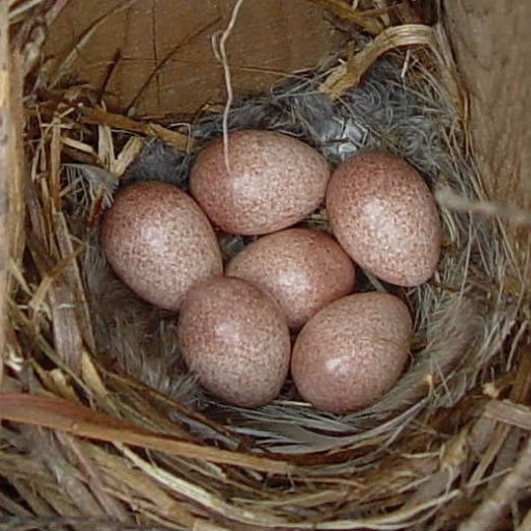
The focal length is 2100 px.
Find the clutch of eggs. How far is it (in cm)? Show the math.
Position in the image: (283, 267)
Edge pixels: (102, 230), (426, 280)
Size in the image = sqrt((426 - 102)**2 + (280 - 230)**2) = 328 px
Actual size ~ 3.9 cm
Distance = focal length * actual size / size in the image = 2100 * 3.9 / 328 = 25.0 cm
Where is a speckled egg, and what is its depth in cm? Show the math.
Position in the image: (259, 182)
Edge pixels: (190, 186), (328, 177)
Size in the image = sqrt((328 - 190)**2 + (186 - 177)**2) = 138 px
Actual size ~ 1.7 cm
Distance = focal length * actual size / size in the image = 2100 * 1.7 / 138 = 25.9 cm
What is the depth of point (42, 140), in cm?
24.5
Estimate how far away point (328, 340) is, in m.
0.24
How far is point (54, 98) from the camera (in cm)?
24.7
